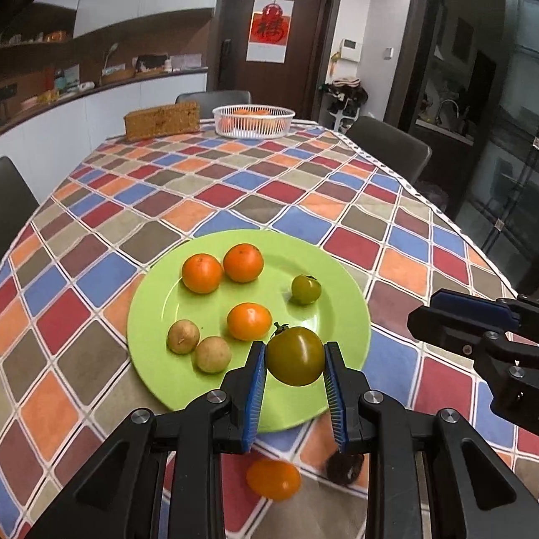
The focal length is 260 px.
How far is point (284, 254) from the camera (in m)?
0.283
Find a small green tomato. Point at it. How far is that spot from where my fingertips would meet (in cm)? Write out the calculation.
Where the fingertips would meet: pixel (294, 350), depth ≈ 13.1 cm
Small green tomato: pixel (305, 289), depth ≈ 23.7 cm
Ahead = object depth − fingertip depth = 23.7 − 13.1 = 10.6 cm
Right of the fingertips ≈ 1.0 cm
Down from the fingertips ≈ -3.0 cm
Total distance = √(ahead² + right² + down²) = √(10.6² + 1.0² + (-3.0)²) = 11.1 cm
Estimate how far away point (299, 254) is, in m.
0.284
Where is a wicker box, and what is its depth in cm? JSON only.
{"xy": [161, 121], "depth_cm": 60.8}
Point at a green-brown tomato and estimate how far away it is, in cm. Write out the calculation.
Position in the image: (297, 365)
Edge pixels: (265, 351), (324, 360)
Size in pixels = √((324 − 265)² + (360 − 351)²) = 60 px
Real size ≈ 2.6 cm
Depth = focal length × real size / size in pixels = 260 × 2.6 / 60 = 11.3 cm
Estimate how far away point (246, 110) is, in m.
0.706
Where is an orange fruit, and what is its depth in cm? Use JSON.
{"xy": [273, 479], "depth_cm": 12.3}
